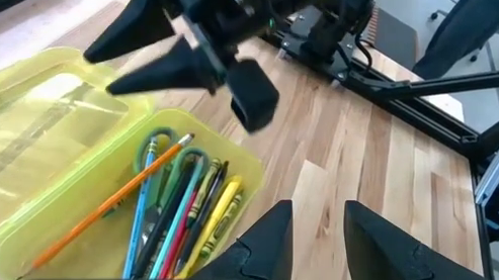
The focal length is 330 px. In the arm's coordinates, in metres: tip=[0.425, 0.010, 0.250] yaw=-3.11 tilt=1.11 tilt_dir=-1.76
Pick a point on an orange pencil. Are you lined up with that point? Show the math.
Orange pencil: at (51, 253)
Going straight down, the gripper lands: below the image
Offset right in the image ≈ -0.128 m
Offset up in the image ≈ 0.060 m
Image right, in the arm's axes = (cos(yaw), sin(yaw)) = (cos(-3.11), sin(-3.11)) = (-1.000, -0.032)
Image up, in the arm's axes = (-sin(yaw), cos(yaw)) = (0.032, -1.000)
Move = offset right · image right + offset up · image up = -0.128 · (-1.000, -0.032) + 0.060 · (0.032, -1.000) = (0.130, -0.056) m
New position = tip + move = (0.425, 0.010) + (0.130, -0.056) = (0.555, -0.046) m
Length of the move = √(0.130² + (-0.056)²) = 0.142 m
Lined up (within 0.02 m)? 0.142 ≥ 0.02, so no
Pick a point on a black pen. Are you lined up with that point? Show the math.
Black pen: at (213, 197)
Going straight down, the gripper lands: below the image
Offset right in the image ≈ -0.007 m
Offset up in the image ≈ 0.145 m
Image right, in the arm's axes = (cos(yaw), sin(yaw)) = (cos(-3.11), sin(-3.11)) = (-1.000, -0.032)
Image up, in the arm's axes = (-sin(yaw), cos(yaw)) = (0.032, -1.000)
Move = offset right · image right + offset up · image up = -0.007 · (-1.000, -0.032) + 0.145 · (0.032, -1.000) = (0.012, -0.145) m
New position = tip + move = (0.425, 0.010) + (0.012, -0.145) = (0.437, -0.135) m
Length of the move = √(0.012² + (-0.145)²) = 0.145 m
Lined up (within 0.02 m)? 0.145 ≥ 0.02, so no
